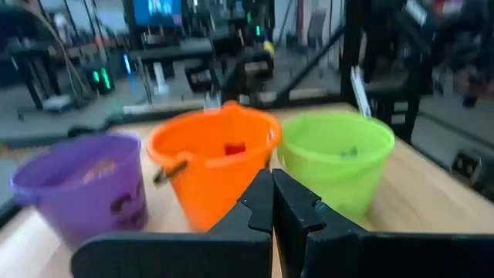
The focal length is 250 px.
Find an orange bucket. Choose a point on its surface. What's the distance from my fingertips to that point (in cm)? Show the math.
Where the fingertips would meet: pixel (272, 185), depth ≈ 11.0 cm
Orange bucket: pixel (212, 161), depth ≈ 25.5 cm
Ahead = object depth − fingertip depth = 25.5 − 11.0 = 14.5 cm
Right of the fingertips ≈ -4.7 cm
Down from the fingertips ≈ 0.2 cm
Total distance = √(ahead² + right² + down²) = √(14.5² + (-4.7)² + 0.2²) = 15.2 cm
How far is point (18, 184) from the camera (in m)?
0.29
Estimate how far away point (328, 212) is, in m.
0.07
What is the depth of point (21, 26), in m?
3.61
